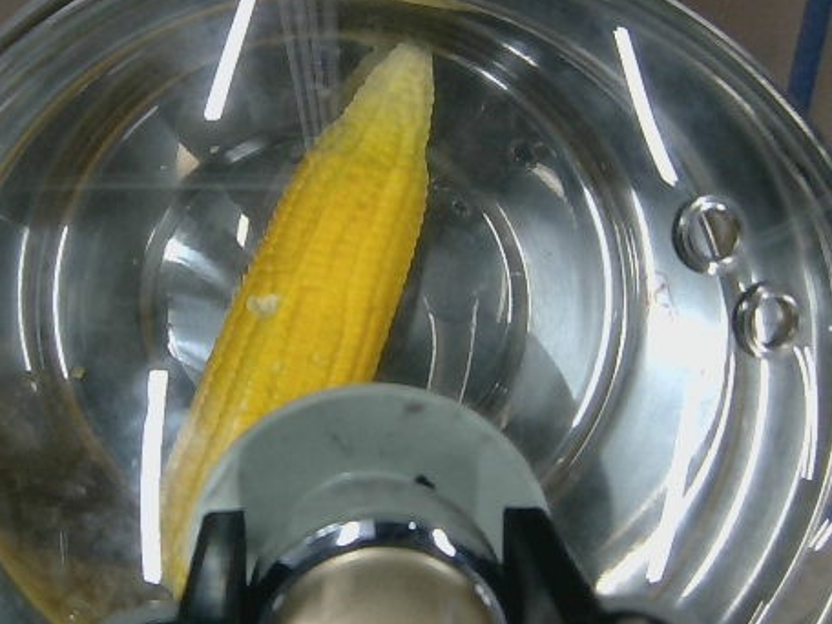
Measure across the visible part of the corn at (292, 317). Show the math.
Real size ≈ 4.5 cm
Endpoints: (238, 296), (381, 352)
Size in the image = √((381 - 238)² + (352 - 296)²) = 154 px
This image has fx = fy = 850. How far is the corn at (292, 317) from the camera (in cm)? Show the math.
Distance from the camera = focal length × real size / size in the image = 850 × 4.5 / 154 = 24.8 cm
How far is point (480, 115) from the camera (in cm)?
24.4
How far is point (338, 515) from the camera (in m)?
0.141
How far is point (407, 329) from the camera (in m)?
0.292
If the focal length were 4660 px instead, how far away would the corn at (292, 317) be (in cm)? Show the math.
Distance from the camera = focal length × real size / size in the image = 4660 × 4.5 / 154 = 136.2 cm
